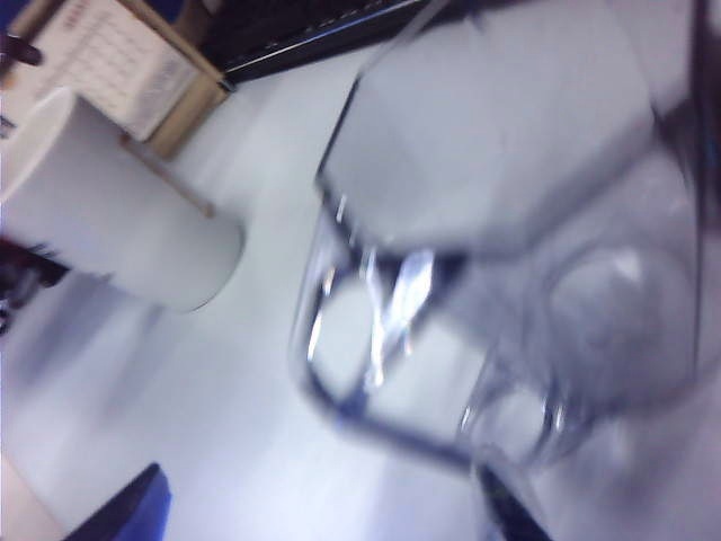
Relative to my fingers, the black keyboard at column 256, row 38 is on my left.
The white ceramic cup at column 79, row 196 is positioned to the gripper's left.
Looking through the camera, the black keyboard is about 42.5cm away.
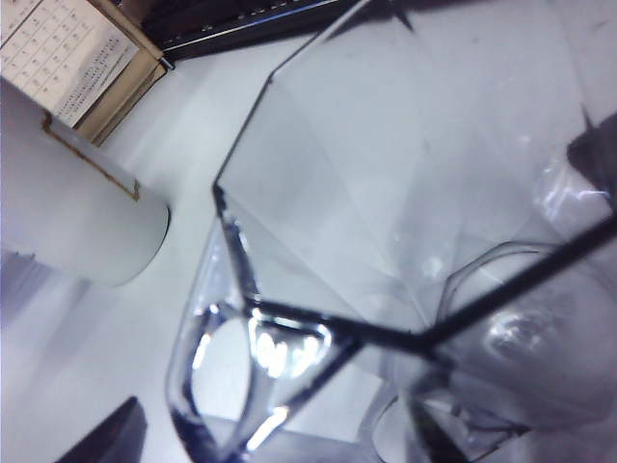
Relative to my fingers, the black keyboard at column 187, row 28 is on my left.
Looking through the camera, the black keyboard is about 39.5cm away.
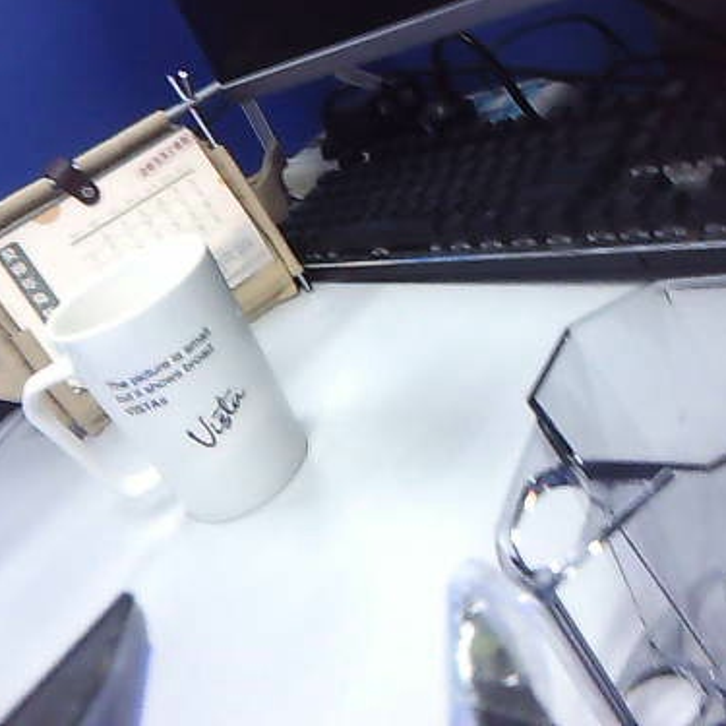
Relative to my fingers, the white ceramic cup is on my left.
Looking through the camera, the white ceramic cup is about 38.3cm away.
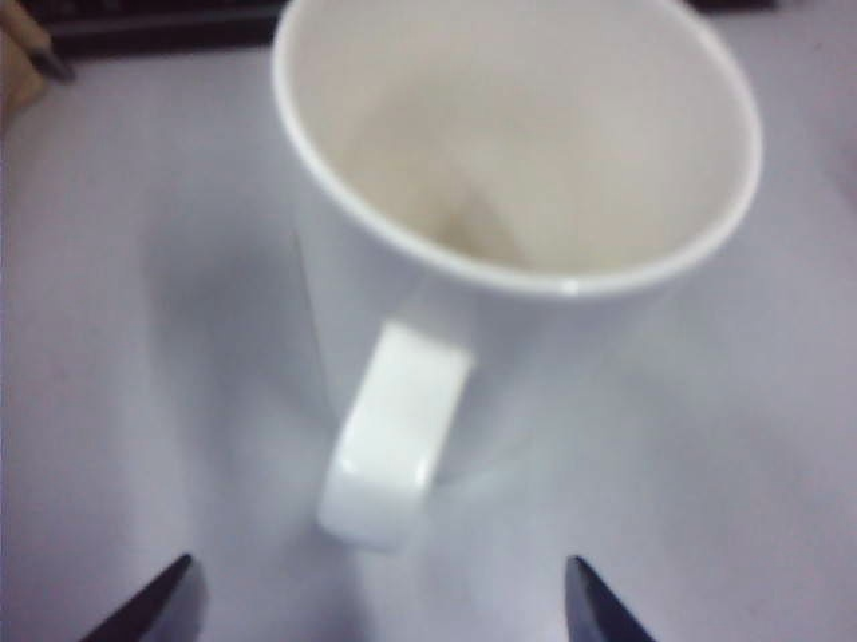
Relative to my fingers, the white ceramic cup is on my right.
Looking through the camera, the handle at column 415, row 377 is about 9.6cm away.
